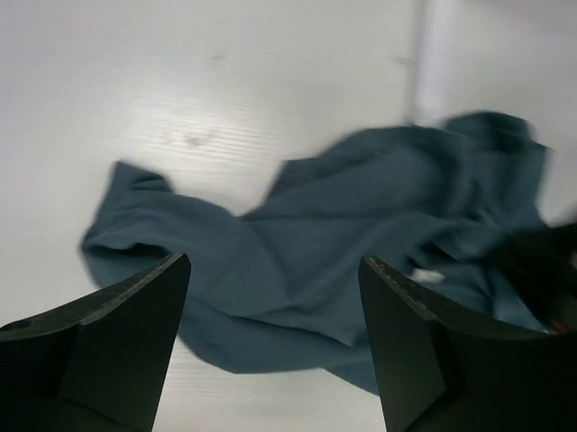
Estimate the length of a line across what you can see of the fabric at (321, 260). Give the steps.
Actual span ≈ 21.9 cm
Edges: (307, 158), (337, 374)
Span in pixels = √((337 - 307)² + (374 - 158)²) = 218 px
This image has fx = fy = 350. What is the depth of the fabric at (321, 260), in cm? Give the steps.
Distance = focal length · actual span / span in pixels = 350 · 21.9 / 218 = 35.2 cm
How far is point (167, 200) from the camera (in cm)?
32.1
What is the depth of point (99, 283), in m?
0.31
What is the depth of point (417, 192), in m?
0.35
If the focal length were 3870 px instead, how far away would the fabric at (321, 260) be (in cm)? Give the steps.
Distance = focal length · actual span / span in pixels = 3870 · 21.9 / 218 = 388.8 cm
